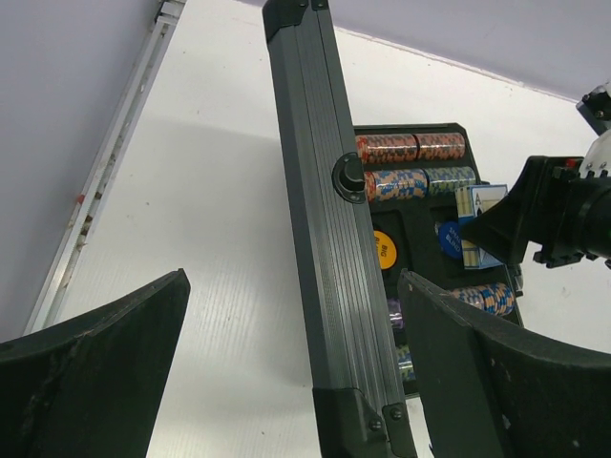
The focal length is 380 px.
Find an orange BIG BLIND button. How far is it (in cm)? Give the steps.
Pixel: (387, 250)
Endpoints: (383, 233), (390, 267)
Apparent size = √((390 - 383)² + (267 - 233)²) = 35 px
Physical size ≈ 4.3 cm
Depth = focal length · physical size / apparent size = 380 · 4.3 / 35 = 46.7 cm
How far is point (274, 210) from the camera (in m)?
0.488
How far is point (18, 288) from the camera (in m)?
0.410
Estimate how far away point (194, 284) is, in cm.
44.2
